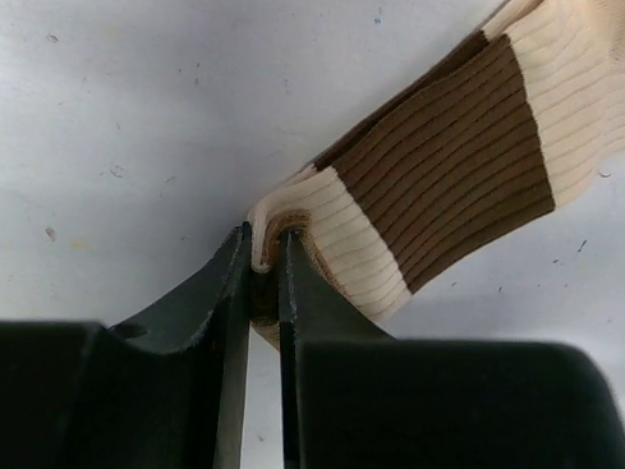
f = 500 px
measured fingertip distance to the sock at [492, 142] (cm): 9
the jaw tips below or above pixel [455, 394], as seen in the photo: above
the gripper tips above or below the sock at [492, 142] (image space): below
